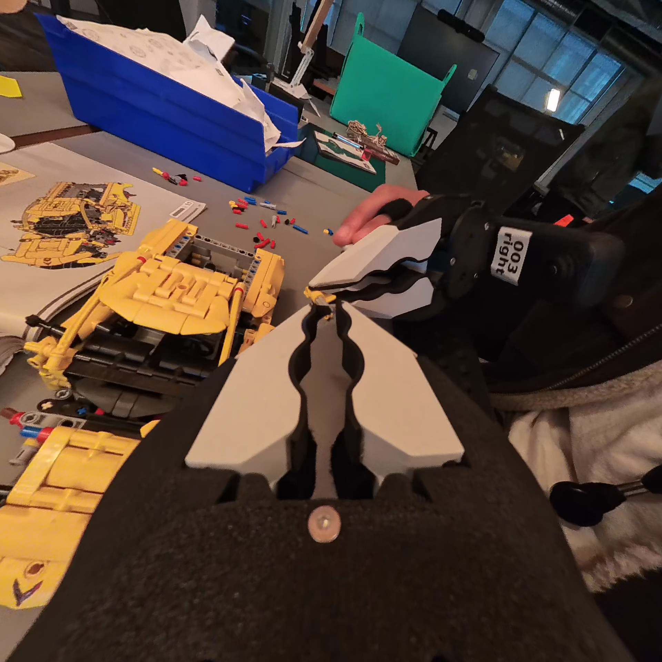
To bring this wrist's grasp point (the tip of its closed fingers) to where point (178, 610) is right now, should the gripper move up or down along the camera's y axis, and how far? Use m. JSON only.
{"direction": "down", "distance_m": 0.055}

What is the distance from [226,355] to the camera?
0.167 m

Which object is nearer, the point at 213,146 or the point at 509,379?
the point at 509,379

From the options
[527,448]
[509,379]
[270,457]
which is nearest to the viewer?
[270,457]

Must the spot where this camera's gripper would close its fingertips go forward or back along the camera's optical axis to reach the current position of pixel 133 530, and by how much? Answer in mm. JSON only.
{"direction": "back", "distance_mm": 101}

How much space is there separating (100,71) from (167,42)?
15.0cm

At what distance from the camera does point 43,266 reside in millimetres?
215

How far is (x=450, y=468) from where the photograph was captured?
0.063 m

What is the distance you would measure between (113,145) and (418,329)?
0.488 m

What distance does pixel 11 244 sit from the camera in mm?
222

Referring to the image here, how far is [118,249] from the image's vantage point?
0.857 feet

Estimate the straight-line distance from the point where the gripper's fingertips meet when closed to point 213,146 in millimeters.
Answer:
388

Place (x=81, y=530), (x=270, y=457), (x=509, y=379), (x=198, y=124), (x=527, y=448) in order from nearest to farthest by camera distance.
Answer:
(x=270, y=457)
(x=81, y=530)
(x=527, y=448)
(x=509, y=379)
(x=198, y=124)

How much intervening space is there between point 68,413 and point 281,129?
58.5 cm

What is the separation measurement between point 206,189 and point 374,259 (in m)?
0.355

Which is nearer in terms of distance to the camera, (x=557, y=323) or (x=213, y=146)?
(x=557, y=323)

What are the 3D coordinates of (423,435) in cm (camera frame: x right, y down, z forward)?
(2.3, 2.6, 7.0)

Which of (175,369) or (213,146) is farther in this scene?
(213,146)

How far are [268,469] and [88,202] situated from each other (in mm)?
373

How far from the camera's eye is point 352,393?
82mm

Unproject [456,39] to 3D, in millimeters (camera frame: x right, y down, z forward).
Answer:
(2133, -4941, 4713)

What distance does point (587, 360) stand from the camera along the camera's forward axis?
0.259 meters

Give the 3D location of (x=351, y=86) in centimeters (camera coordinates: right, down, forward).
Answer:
(8.0, -95.6, 108.7)

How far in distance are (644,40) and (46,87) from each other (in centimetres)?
718.7

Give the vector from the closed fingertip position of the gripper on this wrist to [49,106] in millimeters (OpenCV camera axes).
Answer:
(-405, -308, 246)

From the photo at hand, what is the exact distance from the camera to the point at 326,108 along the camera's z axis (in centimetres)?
131.0

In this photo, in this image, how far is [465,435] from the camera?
2.75 inches
